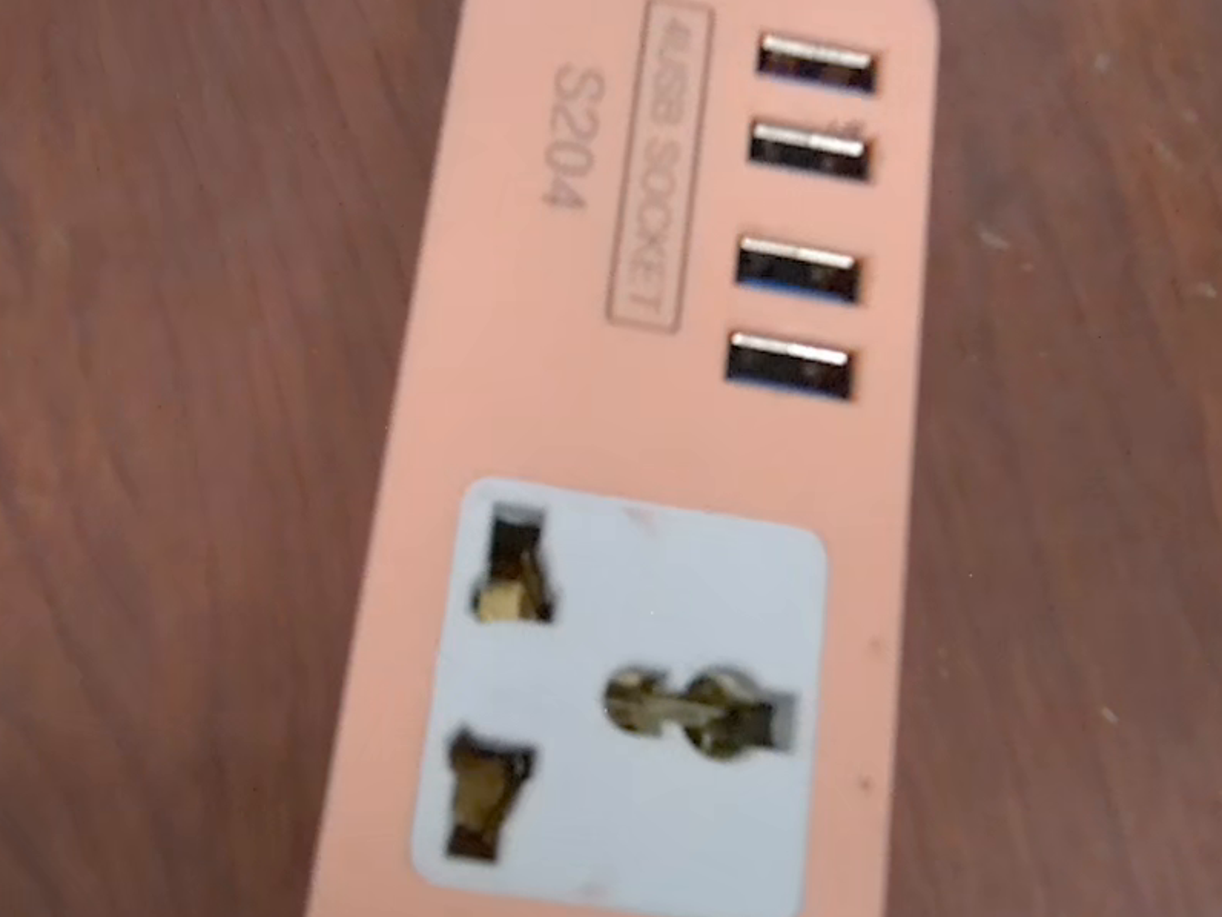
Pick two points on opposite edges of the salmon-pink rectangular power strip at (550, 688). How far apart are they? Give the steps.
Actual size: about 4.8 cm
Edges: (348, 673), (895, 716)
Size in the image = sqrt((895 - 348)^2 + (716 - 673)^2) = 549 px
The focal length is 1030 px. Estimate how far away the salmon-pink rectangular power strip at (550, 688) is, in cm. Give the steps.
Depth = focal length * actual size / size in the image = 1030 * 4.8 / 549 = 9.0 cm
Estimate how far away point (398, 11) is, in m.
0.133
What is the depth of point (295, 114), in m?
0.129
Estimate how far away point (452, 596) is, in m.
0.092
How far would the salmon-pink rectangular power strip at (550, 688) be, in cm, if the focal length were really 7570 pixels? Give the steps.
Depth = focal length * actual size / size in the image = 7570 * 4.8 / 549 = 66.2 cm
